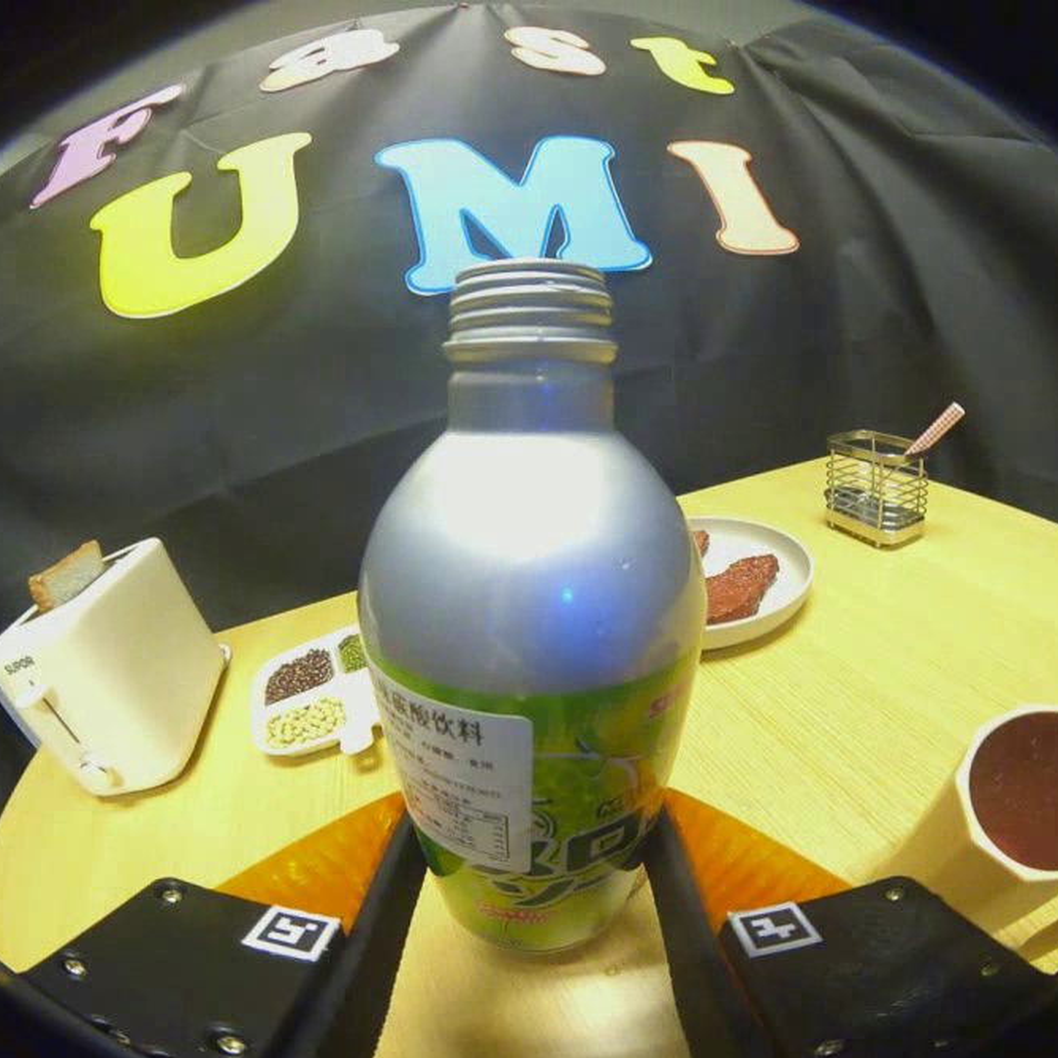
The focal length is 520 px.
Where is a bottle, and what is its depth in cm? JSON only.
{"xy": [529, 635], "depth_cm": 6.9}
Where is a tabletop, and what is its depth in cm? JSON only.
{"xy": [905, 664], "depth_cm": 22.7}
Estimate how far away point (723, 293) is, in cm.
61.8
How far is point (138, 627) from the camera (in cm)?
24.9
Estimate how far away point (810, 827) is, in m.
0.16
